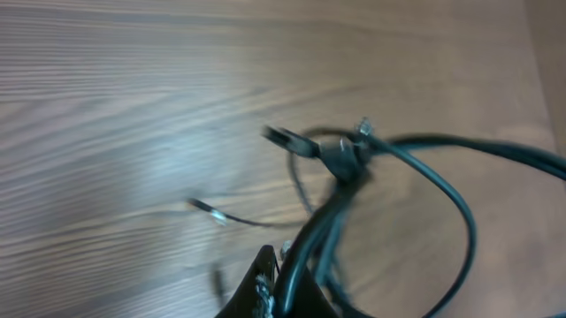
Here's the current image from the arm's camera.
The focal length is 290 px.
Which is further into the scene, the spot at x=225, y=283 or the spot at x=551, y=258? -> spot at x=551, y=258
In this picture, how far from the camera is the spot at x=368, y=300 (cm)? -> 40.8
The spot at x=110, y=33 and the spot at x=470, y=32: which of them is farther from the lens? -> spot at x=470, y=32
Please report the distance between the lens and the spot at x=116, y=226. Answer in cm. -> 28.4
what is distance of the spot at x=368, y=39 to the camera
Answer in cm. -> 46.6
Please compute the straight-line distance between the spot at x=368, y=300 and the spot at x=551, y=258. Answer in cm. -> 53.9
